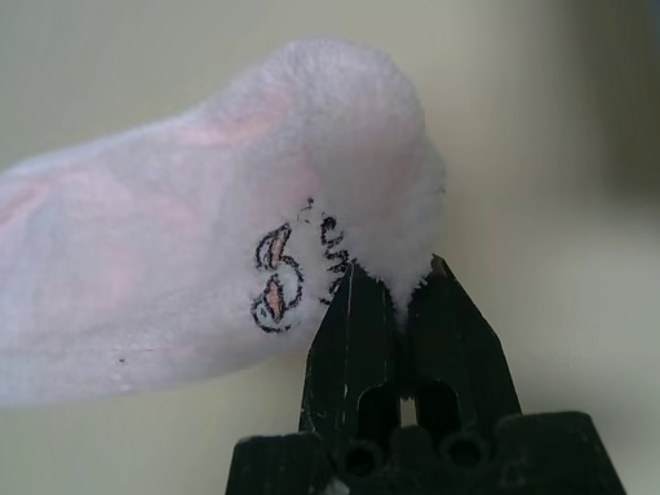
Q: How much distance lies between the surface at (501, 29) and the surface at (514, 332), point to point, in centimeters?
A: It's about 10.4 cm.
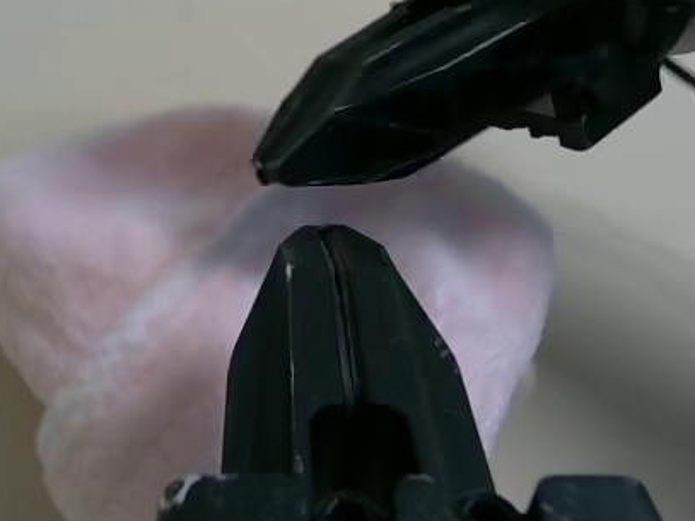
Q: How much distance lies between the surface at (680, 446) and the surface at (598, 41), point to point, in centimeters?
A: It's about 14.7 cm.
